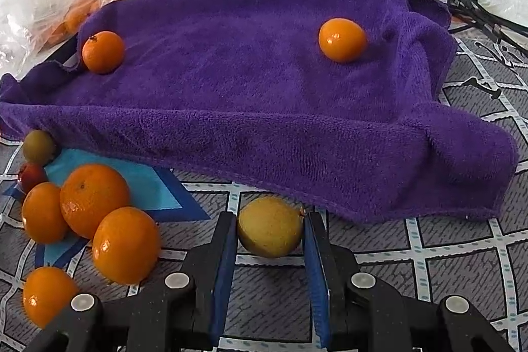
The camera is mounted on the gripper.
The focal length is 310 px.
1. Give your best guess for how wide the greenish fruit seen at (270, 225) is. Tell me briefly.
Roughly 2.3 cm.
2. Work out whether the greenish fruit seen at (270, 225) or the small red fruit seen at (31, 175) is the more distant one. Answer in a sentence.
My answer is the small red fruit.
